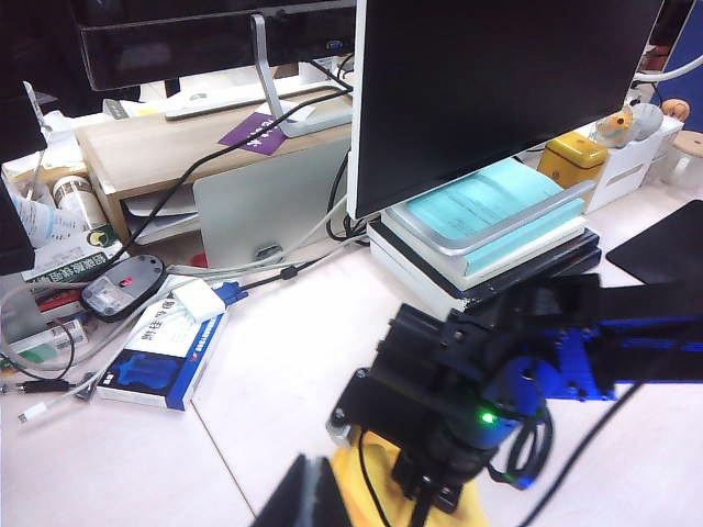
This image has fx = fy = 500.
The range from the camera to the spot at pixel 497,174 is 31 inches.
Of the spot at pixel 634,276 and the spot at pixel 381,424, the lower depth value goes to the spot at pixel 381,424.
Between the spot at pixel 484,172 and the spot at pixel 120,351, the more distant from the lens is the spot at pixel 484,172.
